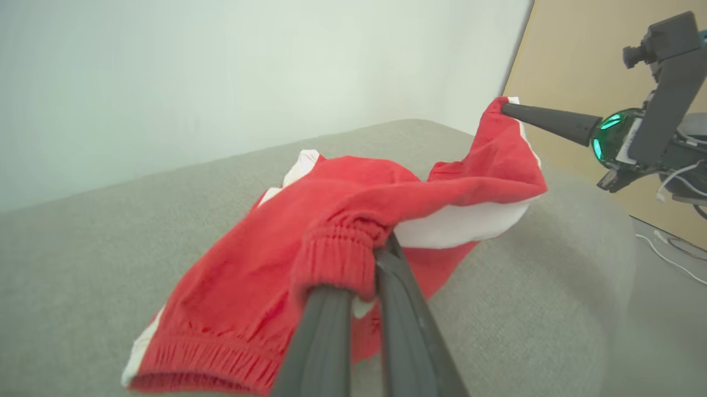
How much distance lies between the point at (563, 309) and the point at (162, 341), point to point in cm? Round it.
30 cm
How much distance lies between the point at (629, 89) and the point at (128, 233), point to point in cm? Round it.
138 cm
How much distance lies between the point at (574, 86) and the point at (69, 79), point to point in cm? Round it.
144 cm
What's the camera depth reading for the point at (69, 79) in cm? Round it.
37 cm
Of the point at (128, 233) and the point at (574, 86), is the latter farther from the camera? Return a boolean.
true
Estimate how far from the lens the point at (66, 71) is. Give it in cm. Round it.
36 cm
